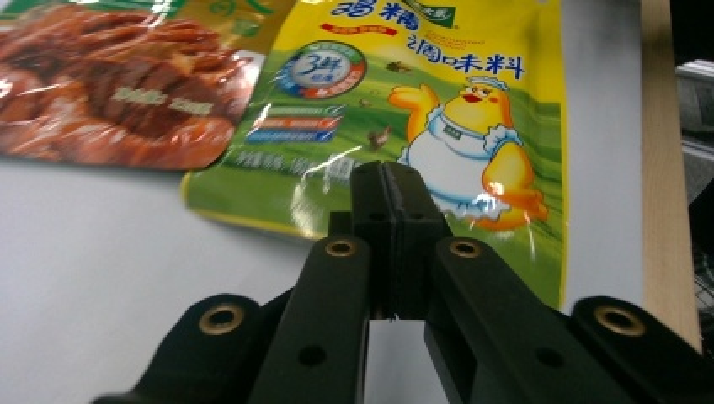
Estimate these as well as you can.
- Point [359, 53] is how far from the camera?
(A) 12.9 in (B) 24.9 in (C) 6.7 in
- C
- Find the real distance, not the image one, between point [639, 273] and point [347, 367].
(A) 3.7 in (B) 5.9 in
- B
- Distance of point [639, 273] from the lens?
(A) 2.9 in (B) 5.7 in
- B
